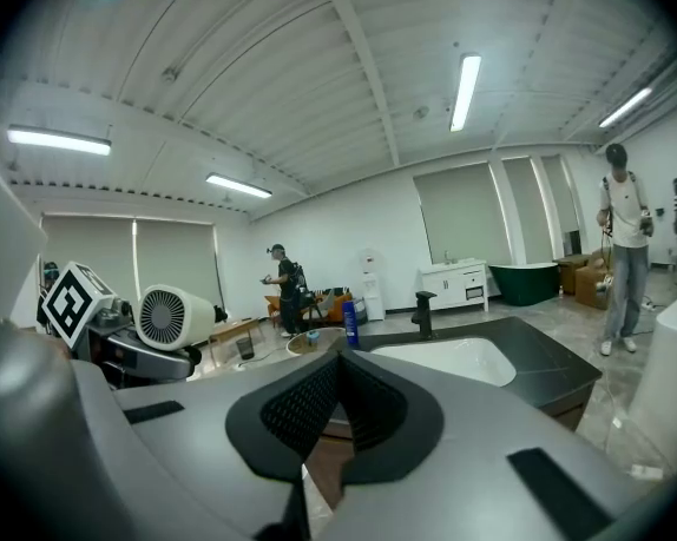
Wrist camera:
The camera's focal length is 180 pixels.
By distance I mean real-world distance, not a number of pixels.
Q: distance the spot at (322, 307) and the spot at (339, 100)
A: 8 feet
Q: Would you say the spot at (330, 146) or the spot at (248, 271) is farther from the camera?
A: the spot at (248, 271)
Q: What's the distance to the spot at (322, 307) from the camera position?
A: 8 feet
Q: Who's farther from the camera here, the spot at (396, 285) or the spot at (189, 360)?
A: the spot at (396, 285)
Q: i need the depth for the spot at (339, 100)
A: 5 feet
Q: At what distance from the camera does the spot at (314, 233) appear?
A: 12 feet
